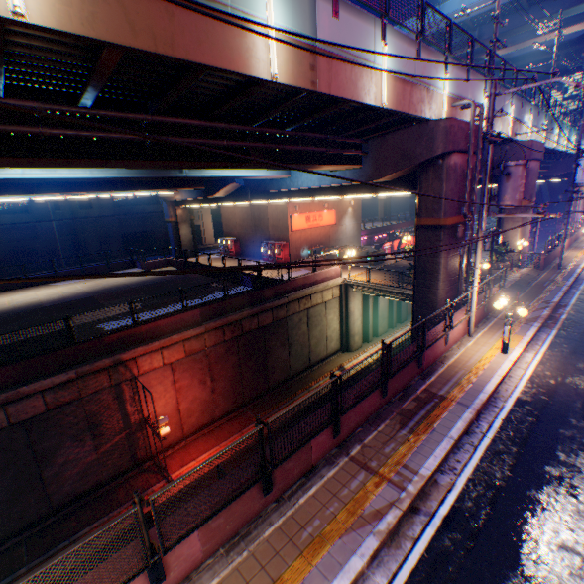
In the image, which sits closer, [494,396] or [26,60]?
[26,60]

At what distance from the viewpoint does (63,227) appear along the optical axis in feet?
130

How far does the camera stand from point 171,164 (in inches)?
408

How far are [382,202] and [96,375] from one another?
63745 mm

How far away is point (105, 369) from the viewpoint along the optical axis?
46.3 ft

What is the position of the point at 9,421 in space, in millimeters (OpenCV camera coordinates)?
(-10805, 4950, 12060)

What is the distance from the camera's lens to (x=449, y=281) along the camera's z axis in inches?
638

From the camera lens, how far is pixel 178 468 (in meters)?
15.9

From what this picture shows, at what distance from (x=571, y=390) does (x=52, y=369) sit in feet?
62.8

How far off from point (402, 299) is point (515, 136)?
533 inches

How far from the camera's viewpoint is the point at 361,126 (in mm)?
13813

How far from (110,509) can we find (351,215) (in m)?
33.6

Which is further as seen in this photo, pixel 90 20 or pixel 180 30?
pixel 180 30

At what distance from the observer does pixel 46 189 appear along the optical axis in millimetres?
20551

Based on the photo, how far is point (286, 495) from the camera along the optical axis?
7.25 m

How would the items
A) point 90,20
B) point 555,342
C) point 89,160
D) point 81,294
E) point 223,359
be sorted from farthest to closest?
point 81,294
point 223,359
point 555,342
point 89,160
point 90,20

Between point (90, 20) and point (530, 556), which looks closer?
point (90, 20)

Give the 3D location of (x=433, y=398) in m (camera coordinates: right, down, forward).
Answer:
(4.55, 3.39, 10.34)

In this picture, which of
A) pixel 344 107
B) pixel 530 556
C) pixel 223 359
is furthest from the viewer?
pixel 223 359

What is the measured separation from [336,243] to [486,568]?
32.5 metres

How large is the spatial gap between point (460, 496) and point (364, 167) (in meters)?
14.3

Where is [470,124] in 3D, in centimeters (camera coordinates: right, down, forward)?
(804, -757, 1428)

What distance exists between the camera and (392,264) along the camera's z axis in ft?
93.4
